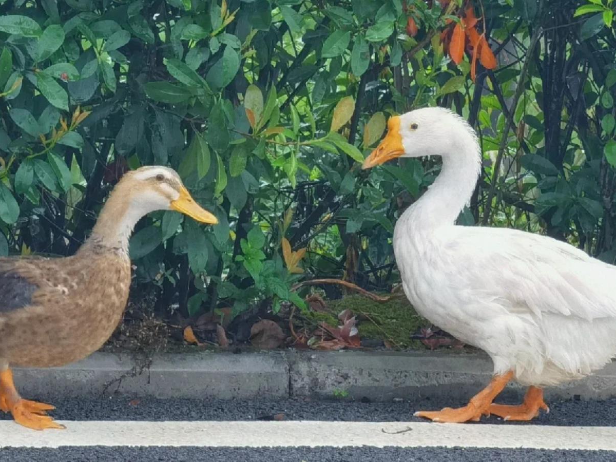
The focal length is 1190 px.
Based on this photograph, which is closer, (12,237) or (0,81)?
(0,81)

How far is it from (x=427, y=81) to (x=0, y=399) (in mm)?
2404

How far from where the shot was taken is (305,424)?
4.63 m

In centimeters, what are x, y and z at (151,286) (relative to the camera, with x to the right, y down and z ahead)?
(-75, 26, 570)

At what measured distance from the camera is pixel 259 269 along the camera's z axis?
5274 millimetres

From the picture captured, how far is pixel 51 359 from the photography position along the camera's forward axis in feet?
14.9

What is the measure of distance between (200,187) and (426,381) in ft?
4.28

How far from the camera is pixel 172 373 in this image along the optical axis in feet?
16.8

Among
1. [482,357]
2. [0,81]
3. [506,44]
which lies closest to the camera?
[0,81]

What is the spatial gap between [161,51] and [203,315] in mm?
1281

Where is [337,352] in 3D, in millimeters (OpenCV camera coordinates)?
(132, 543, 5337)

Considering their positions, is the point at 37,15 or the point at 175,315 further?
the point at 175,315

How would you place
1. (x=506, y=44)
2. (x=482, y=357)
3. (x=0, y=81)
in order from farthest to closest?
1. (x=506, y=44)
2. (x=482, y=357)
3. (x=0, y=81)

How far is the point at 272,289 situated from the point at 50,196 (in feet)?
3.78

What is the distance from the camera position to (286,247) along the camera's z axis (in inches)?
216

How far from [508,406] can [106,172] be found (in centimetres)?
208

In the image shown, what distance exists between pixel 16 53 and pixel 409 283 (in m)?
1.83

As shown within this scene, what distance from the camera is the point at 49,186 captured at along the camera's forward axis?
468 cm

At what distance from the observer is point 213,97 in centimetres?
472

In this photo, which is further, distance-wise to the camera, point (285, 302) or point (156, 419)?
point (285, 302)

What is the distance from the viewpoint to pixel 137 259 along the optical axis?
5.45m

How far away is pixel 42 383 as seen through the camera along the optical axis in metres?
5.02

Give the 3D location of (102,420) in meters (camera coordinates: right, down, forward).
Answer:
(-0.81, 0.74, 4.67)
